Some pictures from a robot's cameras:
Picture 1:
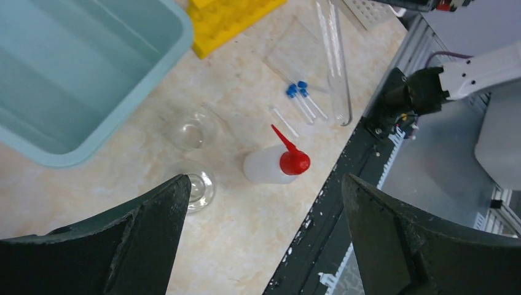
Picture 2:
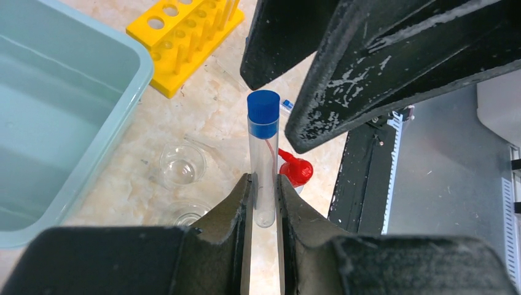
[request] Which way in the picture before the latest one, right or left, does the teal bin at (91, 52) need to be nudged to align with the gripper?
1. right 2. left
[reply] 1. right
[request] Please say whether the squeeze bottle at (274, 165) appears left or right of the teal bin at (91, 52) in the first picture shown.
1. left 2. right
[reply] 2. right
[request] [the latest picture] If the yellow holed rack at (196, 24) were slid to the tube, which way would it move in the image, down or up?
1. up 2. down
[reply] 2. down
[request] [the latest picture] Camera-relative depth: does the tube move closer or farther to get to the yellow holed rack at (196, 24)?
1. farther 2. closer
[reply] 1. farther
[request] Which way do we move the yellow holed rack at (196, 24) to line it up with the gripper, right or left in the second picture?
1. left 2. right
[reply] 2. right
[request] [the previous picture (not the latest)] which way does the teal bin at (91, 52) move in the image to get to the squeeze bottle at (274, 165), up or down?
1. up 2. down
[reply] 2. down
